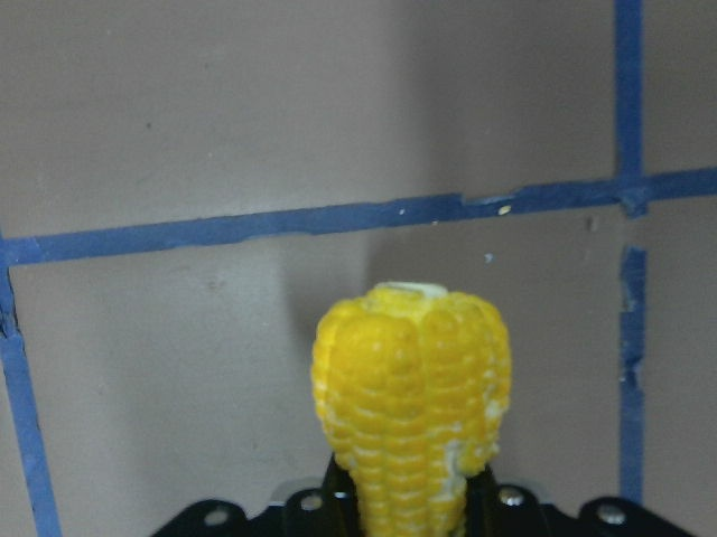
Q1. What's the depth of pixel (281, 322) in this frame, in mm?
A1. 198 millimeters

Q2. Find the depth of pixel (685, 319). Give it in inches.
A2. 7.8 inches

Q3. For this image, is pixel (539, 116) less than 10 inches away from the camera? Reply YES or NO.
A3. YES

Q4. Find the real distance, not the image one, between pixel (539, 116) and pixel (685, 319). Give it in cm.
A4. 9.6 centimeters

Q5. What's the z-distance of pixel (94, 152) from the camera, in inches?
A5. 7.3 inches

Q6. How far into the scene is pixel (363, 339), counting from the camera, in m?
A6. 0.118 meters

